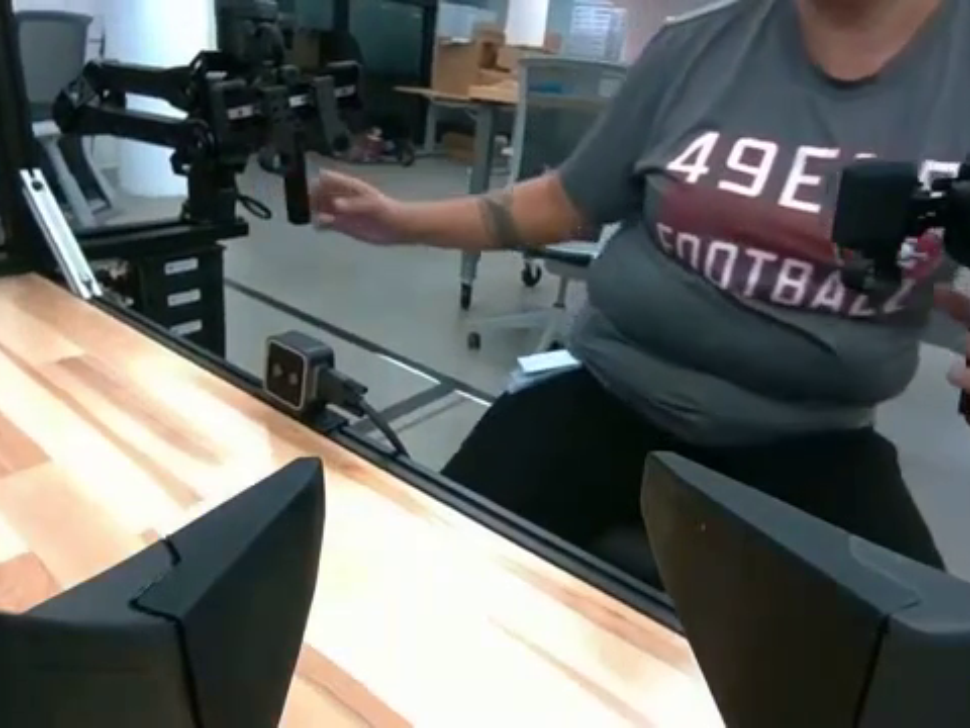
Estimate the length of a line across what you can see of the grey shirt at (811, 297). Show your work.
Actual size: about 33.4 cm
Endpoints: (811, 61), (811, 429)
Size in the image = 429 - 61 = 368 px
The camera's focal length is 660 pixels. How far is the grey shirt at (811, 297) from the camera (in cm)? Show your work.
Depth = focal length * actual size / size in the image = 660 * 33.4 / 368 = 59.9 cm
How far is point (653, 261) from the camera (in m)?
0.656
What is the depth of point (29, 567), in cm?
32.2
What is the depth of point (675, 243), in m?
0.627
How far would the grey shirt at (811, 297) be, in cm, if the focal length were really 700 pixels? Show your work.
Depth = focal length * actual size / size in the image = 700 * 33.4 / 368 = 63.5 cm
